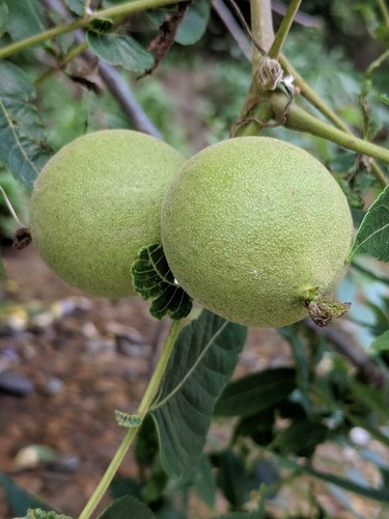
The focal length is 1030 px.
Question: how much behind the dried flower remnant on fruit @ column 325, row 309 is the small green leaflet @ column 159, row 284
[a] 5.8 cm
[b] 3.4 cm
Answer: [b] 3.4 cm

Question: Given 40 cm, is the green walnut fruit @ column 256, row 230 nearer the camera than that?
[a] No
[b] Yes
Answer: [b] Yes

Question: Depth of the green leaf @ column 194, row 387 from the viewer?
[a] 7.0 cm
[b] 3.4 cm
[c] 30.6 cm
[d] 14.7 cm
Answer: [c] 30.6 cm

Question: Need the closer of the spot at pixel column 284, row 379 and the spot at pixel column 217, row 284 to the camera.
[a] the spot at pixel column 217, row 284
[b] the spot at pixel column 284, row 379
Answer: [a] the spot at pixel column 217, row 284

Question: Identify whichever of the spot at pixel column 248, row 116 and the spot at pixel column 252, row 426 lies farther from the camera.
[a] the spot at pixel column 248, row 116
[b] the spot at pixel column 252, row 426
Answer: [b] the spot at pixel column 252, row 426

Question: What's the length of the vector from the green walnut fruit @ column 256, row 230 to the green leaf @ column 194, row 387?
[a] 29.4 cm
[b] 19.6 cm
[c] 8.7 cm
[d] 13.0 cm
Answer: [c] 8.7 cm

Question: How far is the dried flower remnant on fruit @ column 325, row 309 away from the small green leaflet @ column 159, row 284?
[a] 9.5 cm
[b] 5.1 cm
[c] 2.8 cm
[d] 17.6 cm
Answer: [b] 5.1 cm

